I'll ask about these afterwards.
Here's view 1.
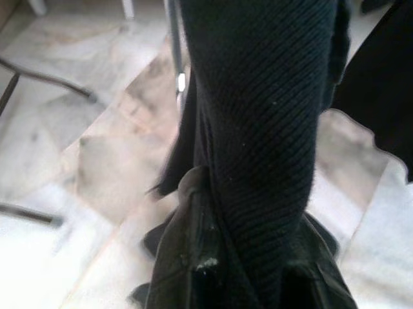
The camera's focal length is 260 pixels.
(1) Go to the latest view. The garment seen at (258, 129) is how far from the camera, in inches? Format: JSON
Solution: {"result_in": 2.2}
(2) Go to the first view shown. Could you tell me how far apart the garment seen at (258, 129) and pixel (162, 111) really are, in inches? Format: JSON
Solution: {"result_in": 36.1}
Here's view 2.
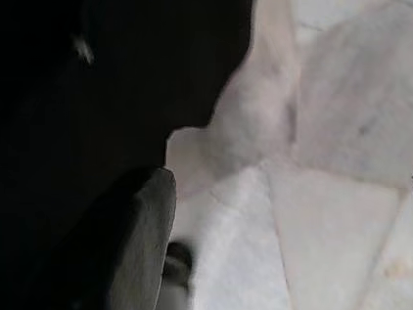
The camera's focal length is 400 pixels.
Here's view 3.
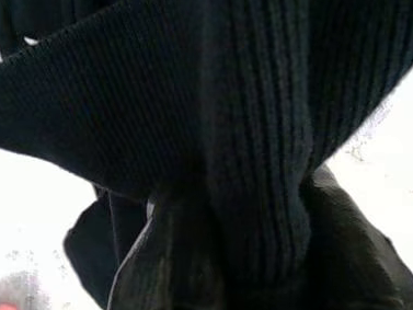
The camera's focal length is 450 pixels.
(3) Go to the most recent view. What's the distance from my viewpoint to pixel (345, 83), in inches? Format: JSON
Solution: {"result_in": 2.5}
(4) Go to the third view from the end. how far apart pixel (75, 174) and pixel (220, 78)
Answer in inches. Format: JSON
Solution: {"result_in": 33.3}
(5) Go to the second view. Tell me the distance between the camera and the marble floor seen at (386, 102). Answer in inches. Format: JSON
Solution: {"result_in": 25.3}
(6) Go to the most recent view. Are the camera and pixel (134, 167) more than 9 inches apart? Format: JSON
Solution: {"result": false}
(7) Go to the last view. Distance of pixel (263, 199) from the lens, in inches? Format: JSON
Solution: {"result_in": 2.3}
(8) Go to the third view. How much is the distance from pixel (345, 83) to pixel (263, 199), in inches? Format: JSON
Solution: {"result_in": 0.8}
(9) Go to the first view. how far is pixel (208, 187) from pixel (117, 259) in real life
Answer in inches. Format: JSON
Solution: {"result_in": 28.1}
